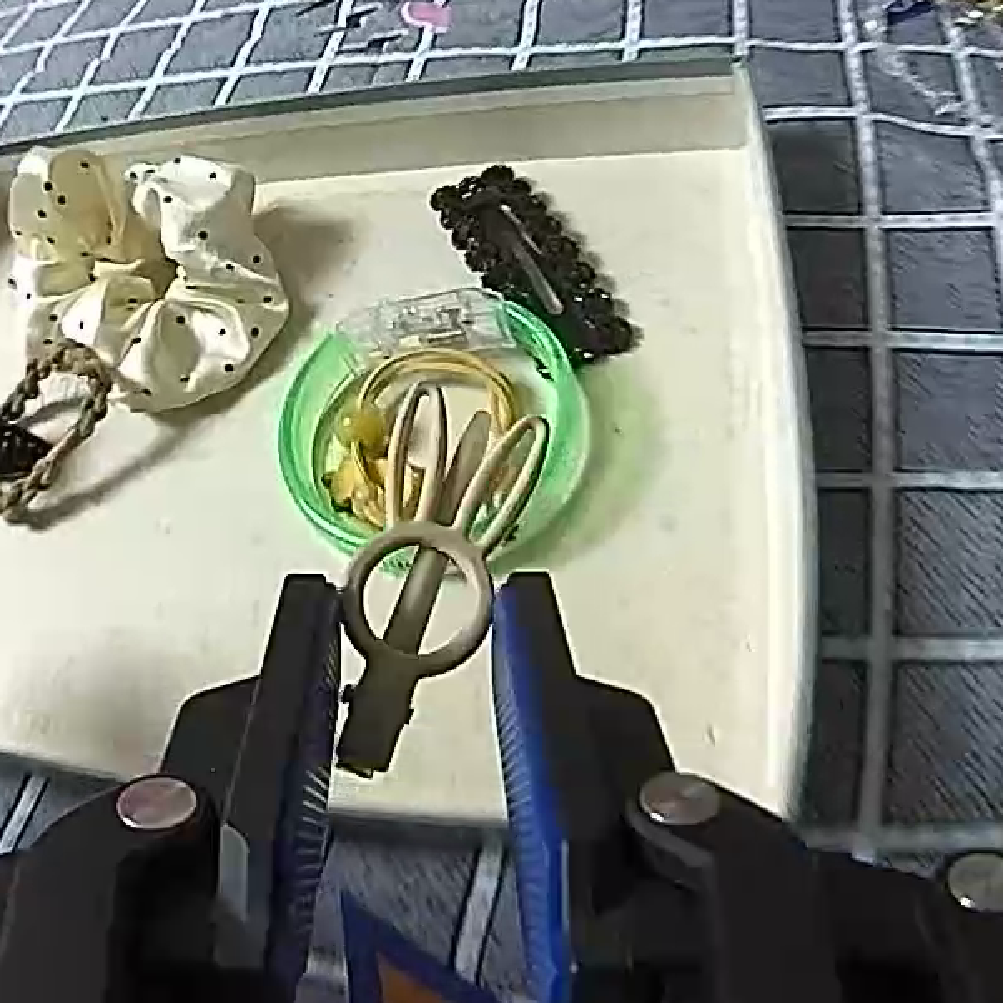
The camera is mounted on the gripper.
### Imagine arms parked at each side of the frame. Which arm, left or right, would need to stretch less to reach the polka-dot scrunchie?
Left

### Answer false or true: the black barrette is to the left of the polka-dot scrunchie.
False

